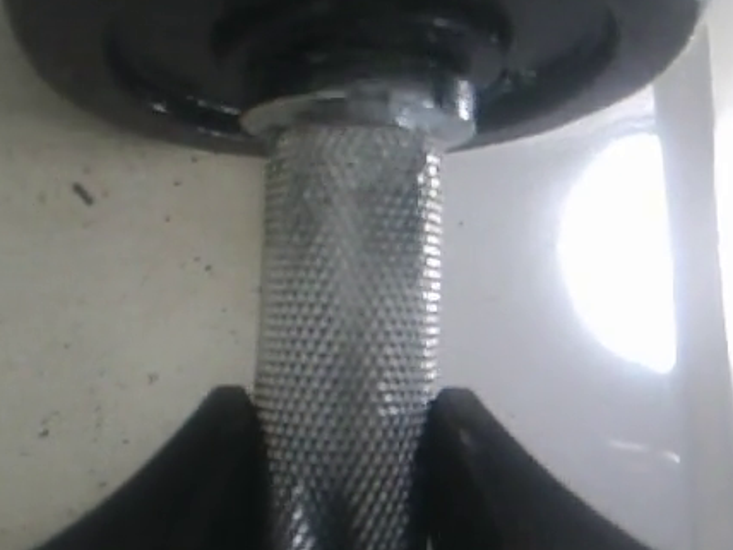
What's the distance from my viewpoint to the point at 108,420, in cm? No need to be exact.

15 cm

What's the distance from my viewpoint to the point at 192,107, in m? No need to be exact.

0.13 m

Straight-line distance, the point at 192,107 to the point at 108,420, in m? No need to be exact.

0.06 m

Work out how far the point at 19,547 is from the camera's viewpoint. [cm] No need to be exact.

13 cm

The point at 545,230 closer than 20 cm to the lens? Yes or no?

No

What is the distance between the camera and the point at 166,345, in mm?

154 mm

